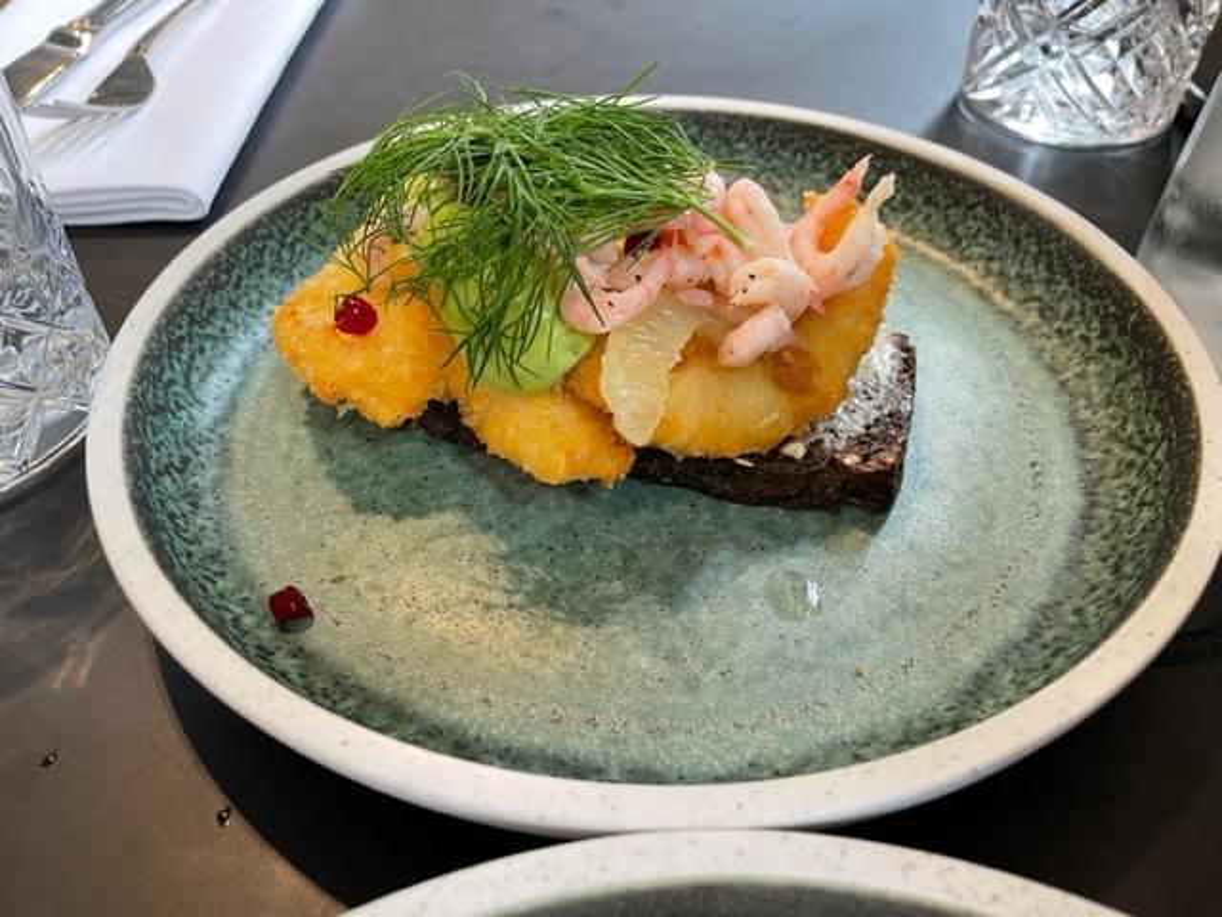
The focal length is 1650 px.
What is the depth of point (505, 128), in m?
0.367
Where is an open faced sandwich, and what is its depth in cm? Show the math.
Position in the image: (610, 308)
Endpoints: (340, 239), (913, 377)
Size in the image = sqrt((913 - 340)**2 + (377 - 239)**2) = 589 px
Actual size ~ 12.9 cm
Depth = focal length * actual size / size in the image = 1650 * 12.9 / 589 = 36.1 cm
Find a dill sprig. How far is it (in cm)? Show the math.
Position in the image: (516, 203)
Endpoints: (344, 249), (703, 153)
Size in the image = sqrt((703 - 344)**2 + (249 - 153)**2) = 372 px
Actual size ~ 8.1 cm
Depth = focal length * actual size / size in the image = 1650 * 8.1 / 372 = 35.9 cm
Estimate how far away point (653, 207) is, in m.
0.355
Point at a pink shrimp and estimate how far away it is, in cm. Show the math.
Position in the image: (852, 247)
Endpoints: (820, 295), (894, 176)
Size in the image = sqrt((894 - 820)**2 + (295 - 176)**2) = 140 px
Actual size ~ 3.0 cm
Depth = focal length * actual size / size in the image = 1650 * 3.0 / 140 = 35.4 cm
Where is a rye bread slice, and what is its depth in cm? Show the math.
Position in the image: (797, 463)
Endpoints: (411, 425), (907, 436)
Size in the image = sqrt((907 - 411)**2 + (436 - 425)**2) = 496 px
Actual size ~ 11.0 cm
Depth = focal length * actual size / size in the image = 1650 * 11.0 / 496 = 36.6 cm
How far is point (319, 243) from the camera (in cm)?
41.9
